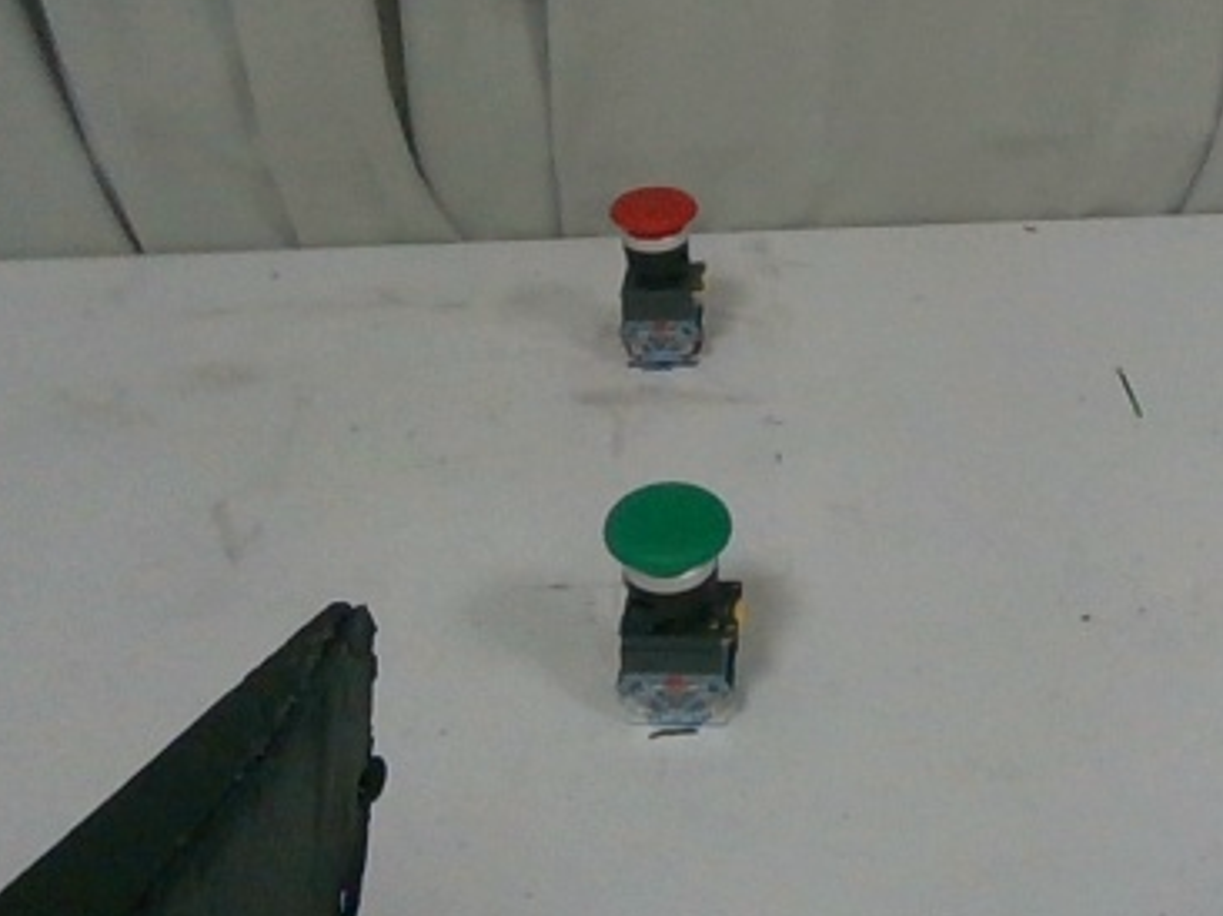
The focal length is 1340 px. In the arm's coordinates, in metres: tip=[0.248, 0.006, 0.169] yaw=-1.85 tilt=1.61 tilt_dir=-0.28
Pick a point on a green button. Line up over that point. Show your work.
Green button: pixel (676, 600)
Where the gripper would land: below the image
Gap right in the image ~ -0.037 m
Gap up in the image ~ 0.232 m
Image right, in the arm's axes = (cos(yaw), sin(yaw)) = (cos(-1.85), sin(-1.85)) = (-0.276, -0.961)
Image up, in the arm's axes = (-sin(yaw), cos(yaw)) = (0.961, -0.276)
Move = gap right * image right + gap up * image up = -0.037 * (-0.276, -0.961) + 0.232 * (0.961, -0.276) = (0.233, -0.028) m
Target = tip + move = (0.248, 0.006) + (0.233, -0.028) = (0.481, -0.022) m
Distance to move = sqrt(0.233**2 + (-0.028)**2) = 0.235 m
Lined up before moving (within 0.02 m)? 0.235 >= 0.02, so no
